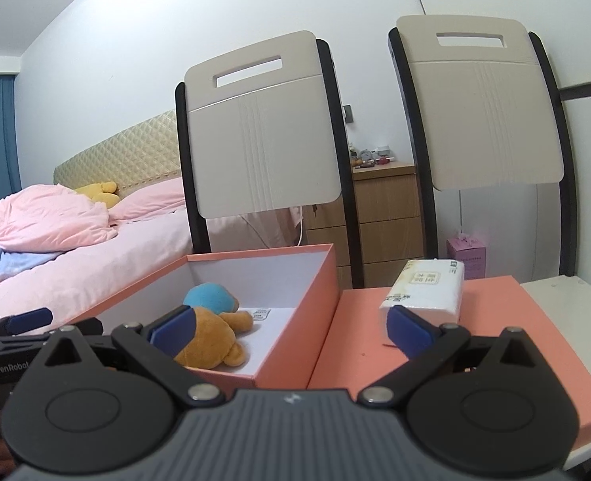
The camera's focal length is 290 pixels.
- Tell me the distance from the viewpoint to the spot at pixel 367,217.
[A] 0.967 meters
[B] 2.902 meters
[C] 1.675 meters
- A
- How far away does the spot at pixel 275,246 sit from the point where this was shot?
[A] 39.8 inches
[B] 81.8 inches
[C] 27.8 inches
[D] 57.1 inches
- A
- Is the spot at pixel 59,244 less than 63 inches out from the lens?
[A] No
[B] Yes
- B
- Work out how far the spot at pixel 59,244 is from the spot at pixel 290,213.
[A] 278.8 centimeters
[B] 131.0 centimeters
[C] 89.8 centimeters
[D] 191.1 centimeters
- C
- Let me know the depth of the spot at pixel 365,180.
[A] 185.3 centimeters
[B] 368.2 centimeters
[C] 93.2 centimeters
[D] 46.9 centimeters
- C
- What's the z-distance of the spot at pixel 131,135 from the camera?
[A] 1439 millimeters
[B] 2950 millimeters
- A
